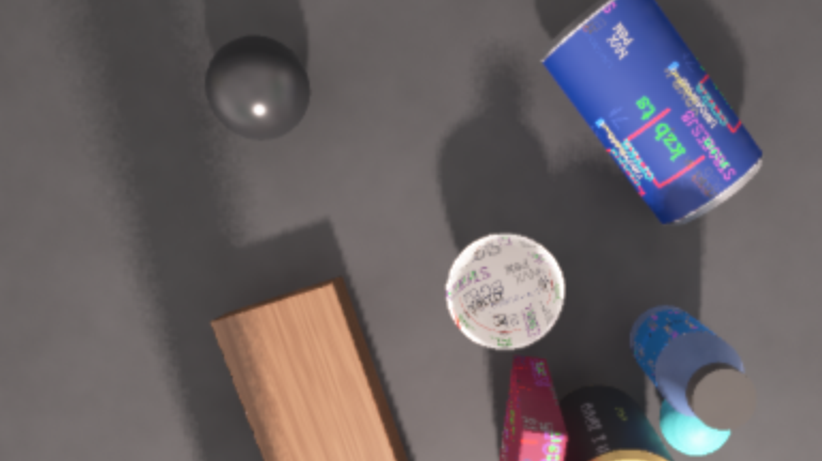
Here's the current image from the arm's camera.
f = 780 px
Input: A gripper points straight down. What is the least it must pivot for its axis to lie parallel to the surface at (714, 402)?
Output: ~90°
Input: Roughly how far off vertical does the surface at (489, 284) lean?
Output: ~90°
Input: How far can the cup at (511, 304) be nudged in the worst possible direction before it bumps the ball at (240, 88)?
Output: ~119 millimetres
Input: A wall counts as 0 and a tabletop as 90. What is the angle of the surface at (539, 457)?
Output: ~90°
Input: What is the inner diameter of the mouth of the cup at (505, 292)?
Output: ~61 millimetres
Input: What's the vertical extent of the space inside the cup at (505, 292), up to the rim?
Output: ~47 millimetres
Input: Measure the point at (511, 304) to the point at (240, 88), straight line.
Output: ~196 millimetres
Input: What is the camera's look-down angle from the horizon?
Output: ~83°
